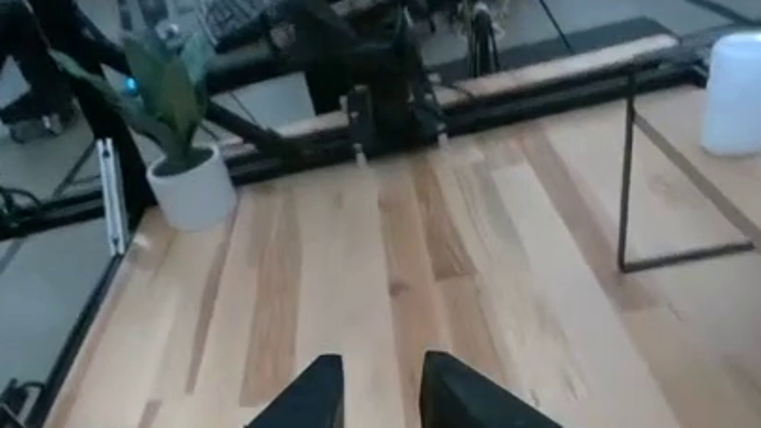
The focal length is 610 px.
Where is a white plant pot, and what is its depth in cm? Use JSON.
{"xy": [195, 195], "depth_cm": 78.2}
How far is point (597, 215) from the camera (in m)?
0.568
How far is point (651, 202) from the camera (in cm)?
56.3
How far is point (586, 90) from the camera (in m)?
0.807
